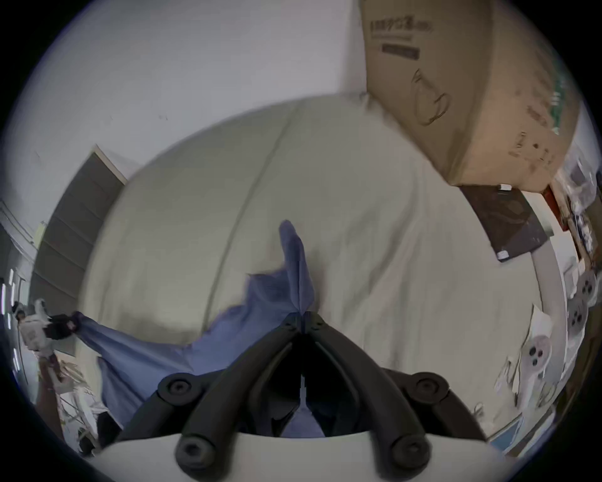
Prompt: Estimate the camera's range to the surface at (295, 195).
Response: 29.3 centimetres

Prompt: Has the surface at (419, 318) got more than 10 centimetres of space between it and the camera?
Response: yep

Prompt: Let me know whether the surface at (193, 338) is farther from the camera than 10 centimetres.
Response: yep

